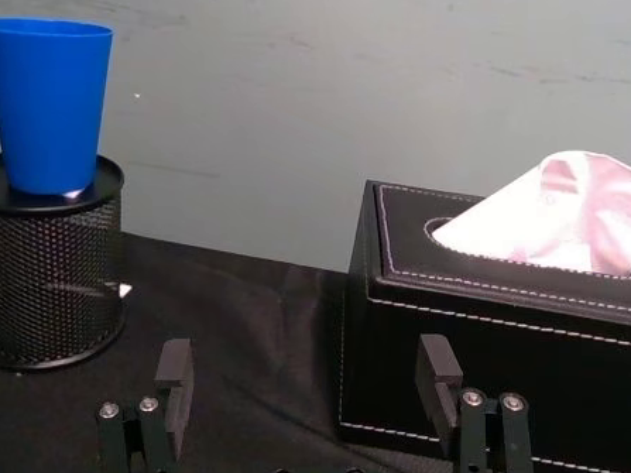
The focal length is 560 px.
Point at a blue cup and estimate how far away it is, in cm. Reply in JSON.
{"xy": [47, 65], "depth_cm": 25.0}
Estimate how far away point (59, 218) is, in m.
0.267
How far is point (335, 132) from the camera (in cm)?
66.1
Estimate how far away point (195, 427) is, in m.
0.274
